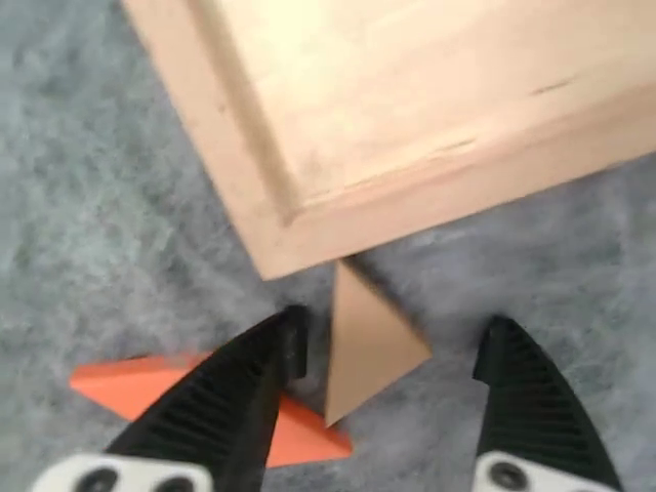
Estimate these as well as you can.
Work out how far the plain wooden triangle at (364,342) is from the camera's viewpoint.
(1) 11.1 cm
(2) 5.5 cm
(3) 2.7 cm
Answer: 1
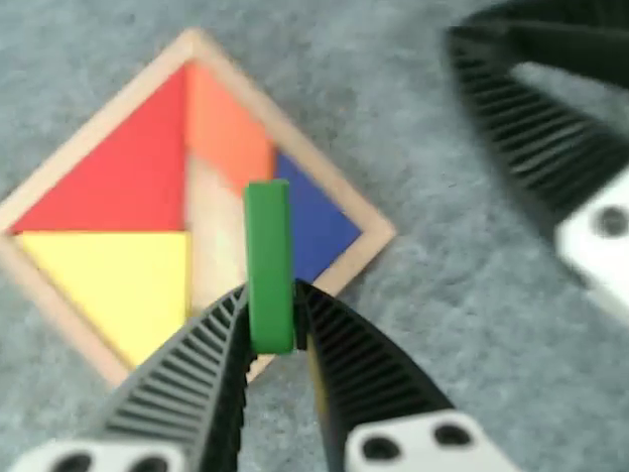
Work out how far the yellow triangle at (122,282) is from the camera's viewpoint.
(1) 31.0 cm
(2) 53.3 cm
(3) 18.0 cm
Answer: 3
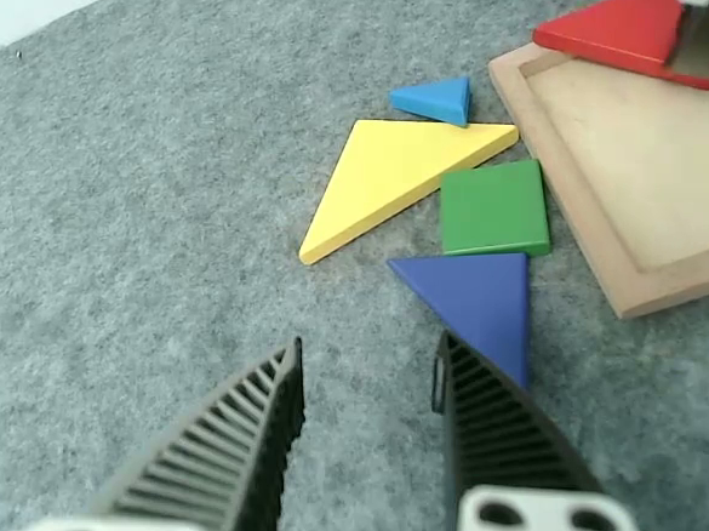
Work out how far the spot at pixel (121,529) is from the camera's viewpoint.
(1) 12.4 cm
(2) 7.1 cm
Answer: 2
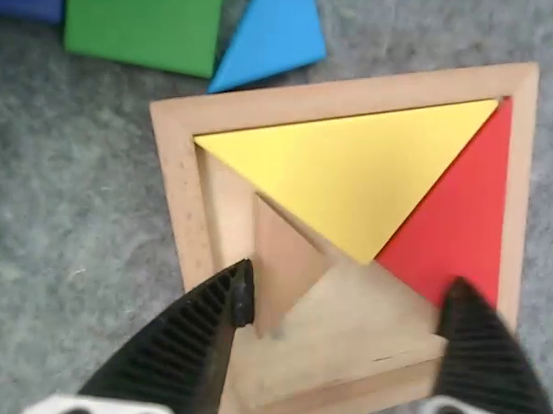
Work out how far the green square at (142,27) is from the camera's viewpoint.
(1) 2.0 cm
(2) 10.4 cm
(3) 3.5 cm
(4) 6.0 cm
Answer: 2
